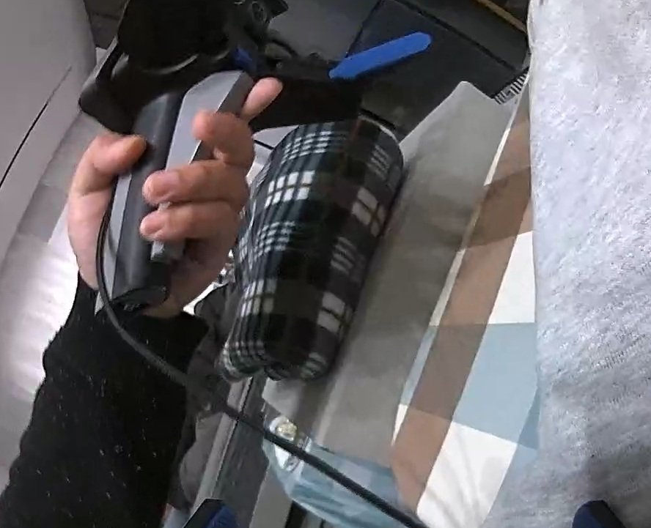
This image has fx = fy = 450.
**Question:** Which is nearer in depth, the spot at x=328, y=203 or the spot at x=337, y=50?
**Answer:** spot at x=328, y=203

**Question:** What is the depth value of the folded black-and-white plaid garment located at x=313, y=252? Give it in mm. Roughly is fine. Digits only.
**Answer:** 326

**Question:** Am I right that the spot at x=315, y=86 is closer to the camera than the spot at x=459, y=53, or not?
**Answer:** yes

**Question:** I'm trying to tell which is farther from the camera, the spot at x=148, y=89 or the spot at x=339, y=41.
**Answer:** spot at x=339, y=41

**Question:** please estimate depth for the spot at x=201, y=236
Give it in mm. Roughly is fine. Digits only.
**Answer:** 171

